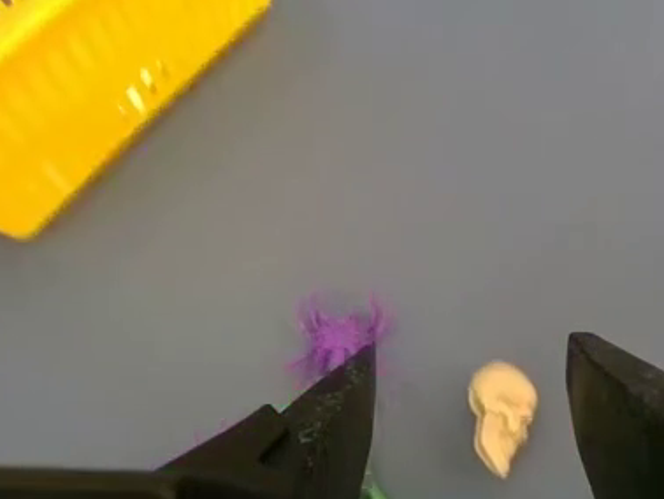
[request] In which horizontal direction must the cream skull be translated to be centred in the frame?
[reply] Left.
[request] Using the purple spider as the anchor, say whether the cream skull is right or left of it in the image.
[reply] Right.
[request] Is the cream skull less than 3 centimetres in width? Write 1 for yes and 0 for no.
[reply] 1
